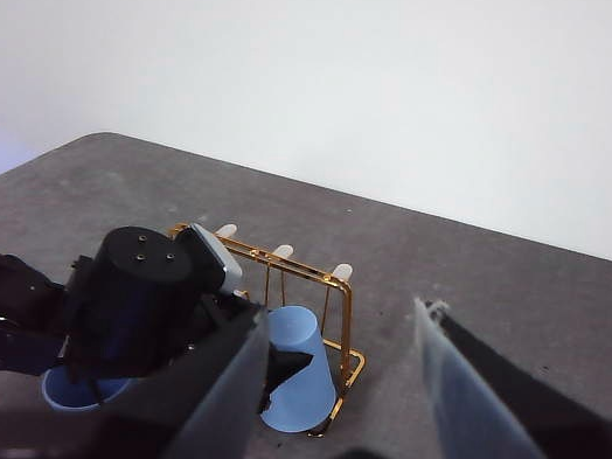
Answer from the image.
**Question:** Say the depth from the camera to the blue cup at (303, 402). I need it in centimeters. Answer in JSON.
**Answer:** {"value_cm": 52.5}

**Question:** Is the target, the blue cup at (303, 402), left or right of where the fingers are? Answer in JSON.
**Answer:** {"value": "left"}

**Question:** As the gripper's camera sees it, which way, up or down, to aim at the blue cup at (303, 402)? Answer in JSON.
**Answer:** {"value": "down"}

